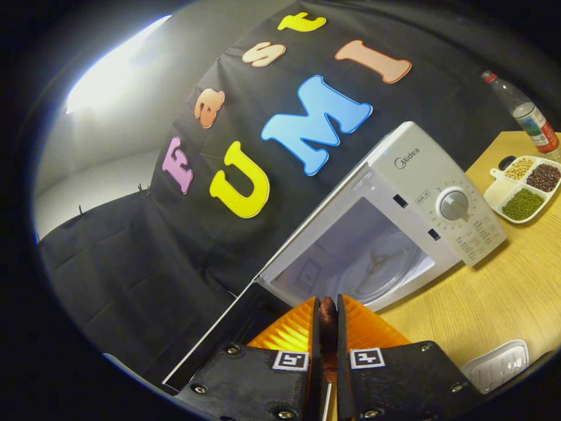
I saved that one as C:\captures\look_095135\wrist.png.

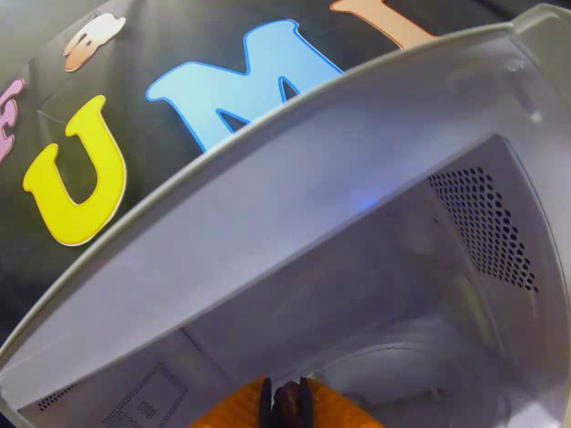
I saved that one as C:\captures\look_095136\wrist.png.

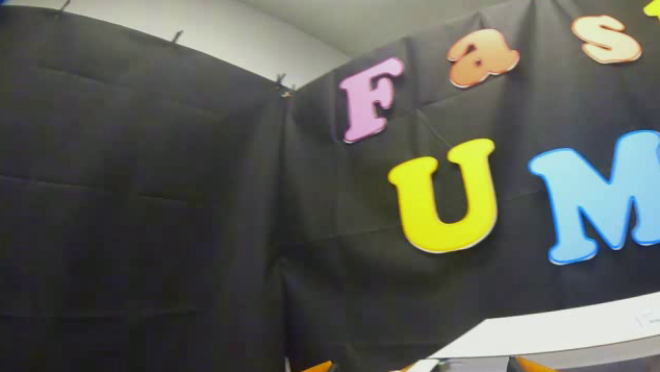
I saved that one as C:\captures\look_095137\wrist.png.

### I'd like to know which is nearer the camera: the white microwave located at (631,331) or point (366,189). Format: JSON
{"value": "white microwave located at (631,331)"}

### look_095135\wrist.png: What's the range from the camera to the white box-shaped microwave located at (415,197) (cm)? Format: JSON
{"value_cm": 18.2}

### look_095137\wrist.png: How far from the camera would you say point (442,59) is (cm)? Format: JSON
{"value_cm": 104.9}

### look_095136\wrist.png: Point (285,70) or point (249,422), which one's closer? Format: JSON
{"value": "point (249,422)"}

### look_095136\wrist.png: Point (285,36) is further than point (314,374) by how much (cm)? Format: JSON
{"value_cm": 27.1}

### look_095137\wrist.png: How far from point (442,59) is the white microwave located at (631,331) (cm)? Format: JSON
{"value_cm": 106.4}

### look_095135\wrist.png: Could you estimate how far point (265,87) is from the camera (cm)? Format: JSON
{"value_cm": 70.2}

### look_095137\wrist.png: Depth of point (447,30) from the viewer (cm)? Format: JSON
{"value_cm": 109.2}

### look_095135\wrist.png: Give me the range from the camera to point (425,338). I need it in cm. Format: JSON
{"value_cm": 17.0}

